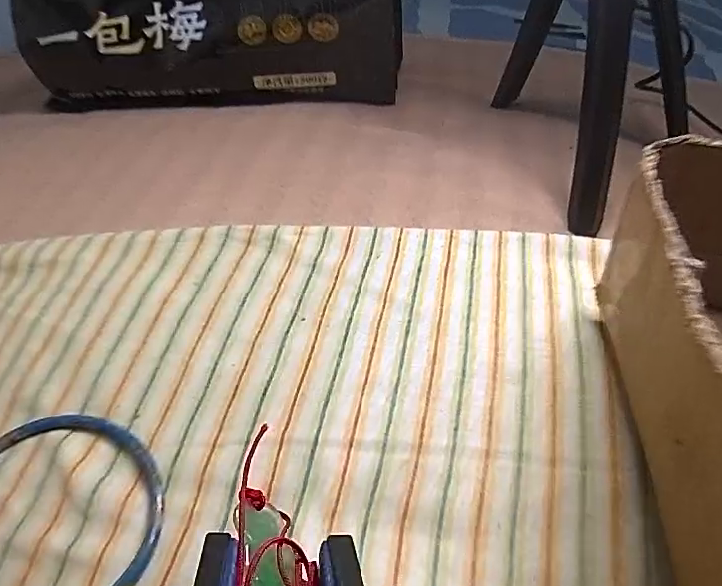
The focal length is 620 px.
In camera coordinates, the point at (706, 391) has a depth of 10.6 centimetres.
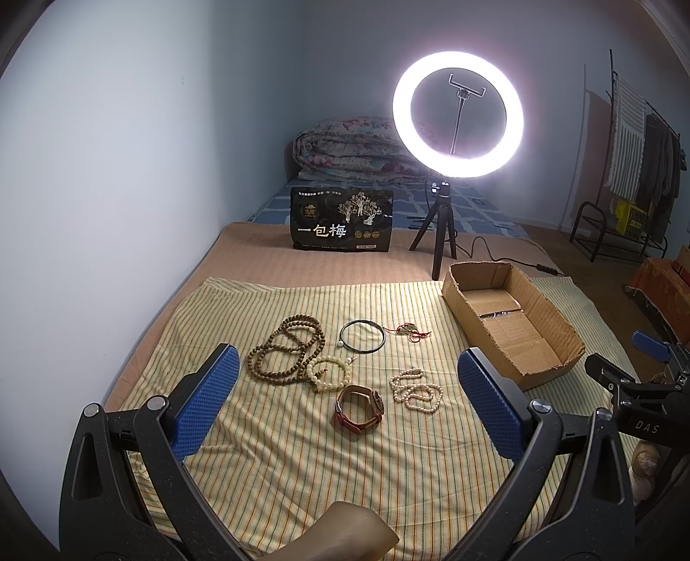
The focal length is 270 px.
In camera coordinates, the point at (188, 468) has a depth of 20.2 centimetres.
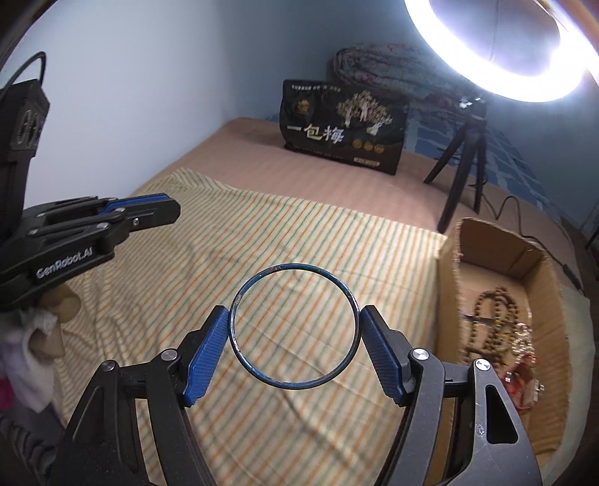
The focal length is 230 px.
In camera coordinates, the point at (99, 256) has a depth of 7.8 centimetres.
